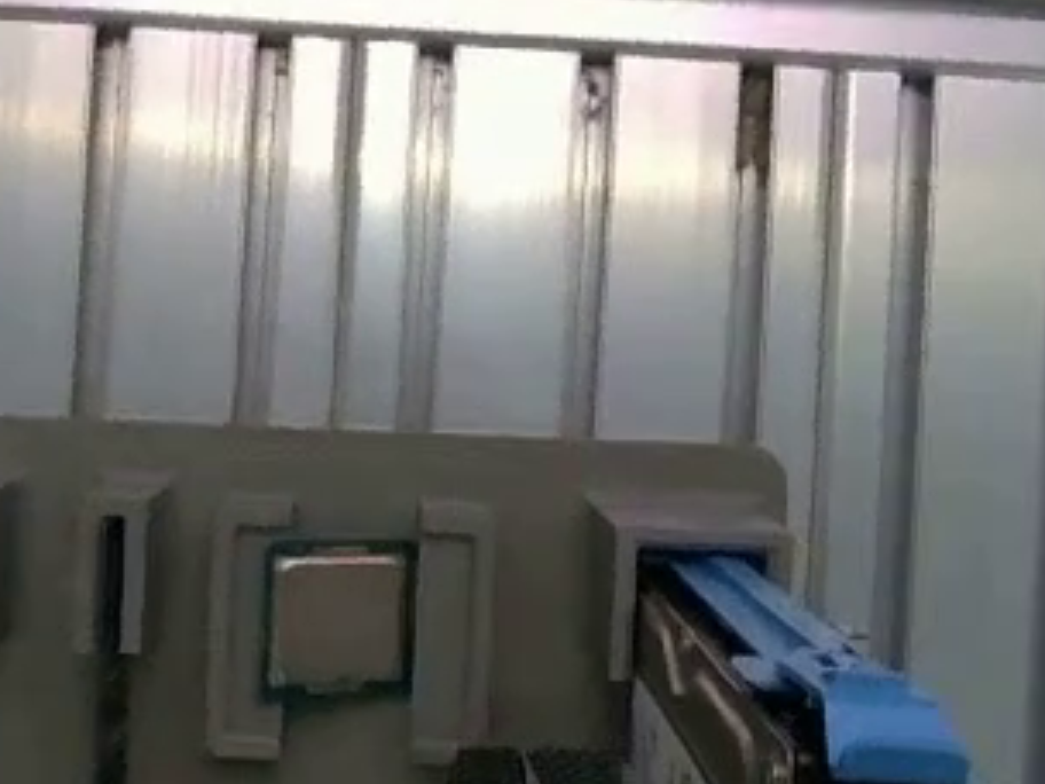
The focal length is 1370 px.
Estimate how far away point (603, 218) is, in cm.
34.2
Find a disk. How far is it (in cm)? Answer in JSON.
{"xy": [747, 744], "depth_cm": 19.8}
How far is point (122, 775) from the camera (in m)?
0.321
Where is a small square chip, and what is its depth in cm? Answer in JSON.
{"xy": [342, 620], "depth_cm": 31.6}
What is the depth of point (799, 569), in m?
0.336
